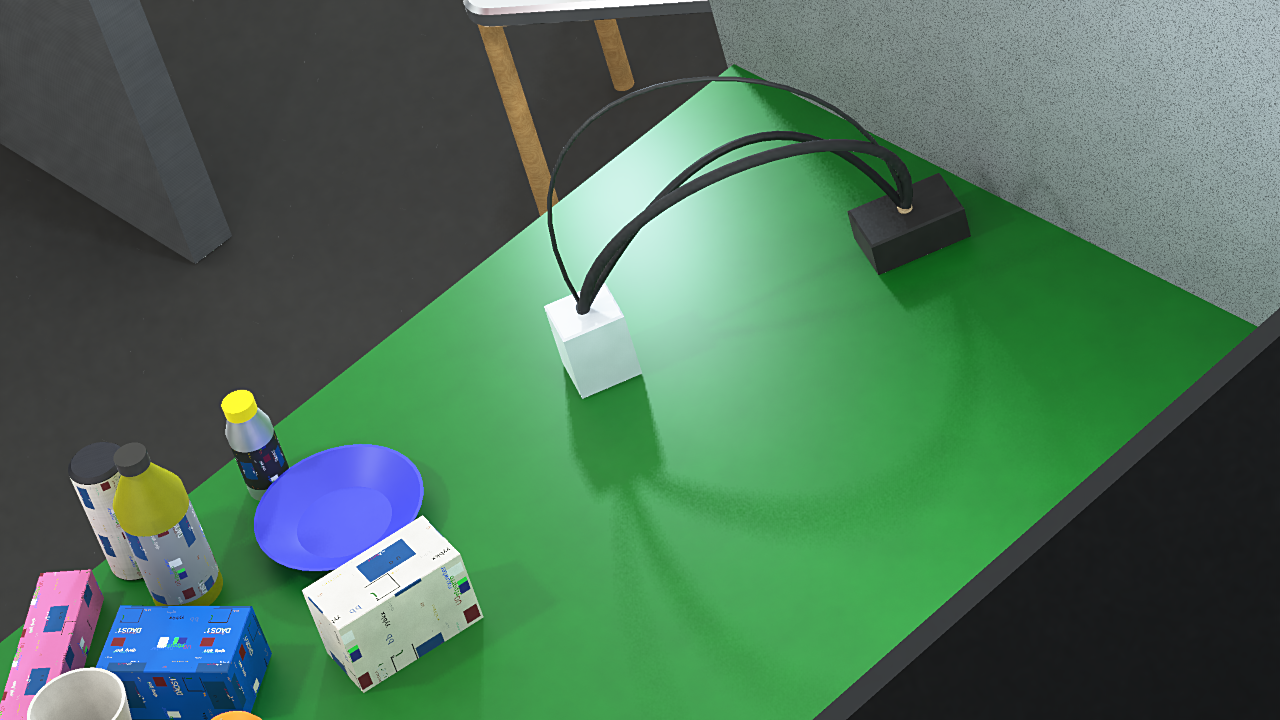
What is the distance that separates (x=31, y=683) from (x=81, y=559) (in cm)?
156.6

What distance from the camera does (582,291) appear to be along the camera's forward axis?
3.900 m

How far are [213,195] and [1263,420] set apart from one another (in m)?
2.695

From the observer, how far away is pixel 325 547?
3.893m

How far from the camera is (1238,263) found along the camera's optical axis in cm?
378.8

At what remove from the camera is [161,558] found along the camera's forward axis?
3826 mm

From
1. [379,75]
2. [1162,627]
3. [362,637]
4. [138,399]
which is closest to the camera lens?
[1162,627]

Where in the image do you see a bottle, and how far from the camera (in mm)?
(163, 532), 3807 mm

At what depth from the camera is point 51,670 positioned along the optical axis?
12.487 feet

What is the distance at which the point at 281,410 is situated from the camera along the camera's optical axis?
17.962 ft

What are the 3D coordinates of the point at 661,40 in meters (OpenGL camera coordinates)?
(0.029, 0.434, -5.849)

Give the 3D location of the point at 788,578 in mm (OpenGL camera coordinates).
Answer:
(129, -190, -3735)

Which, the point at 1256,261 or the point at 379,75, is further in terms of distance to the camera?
the point at 379,75

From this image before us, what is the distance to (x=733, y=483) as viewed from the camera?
3.837m

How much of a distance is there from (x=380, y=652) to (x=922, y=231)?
0.658 meters

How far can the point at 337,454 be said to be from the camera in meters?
3.954

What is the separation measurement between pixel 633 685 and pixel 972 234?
1.966 feet

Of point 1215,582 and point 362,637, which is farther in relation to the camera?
point 362,637
